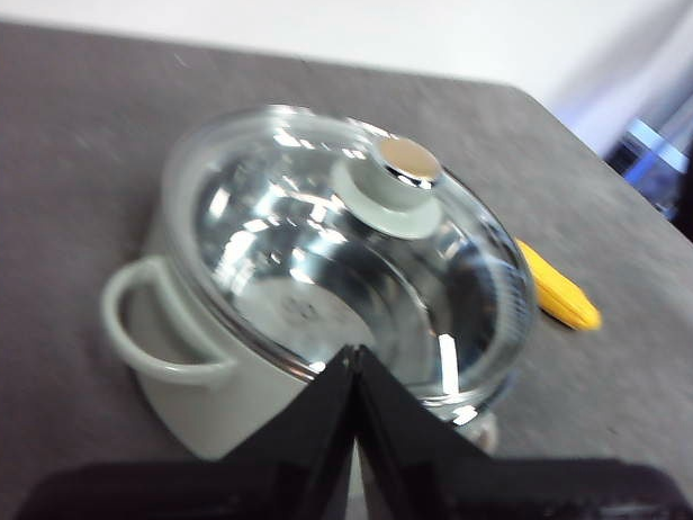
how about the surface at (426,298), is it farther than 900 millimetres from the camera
no
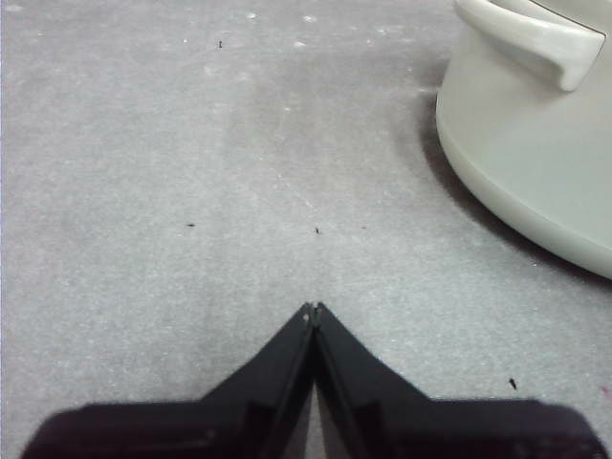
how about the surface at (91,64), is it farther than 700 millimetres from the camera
no
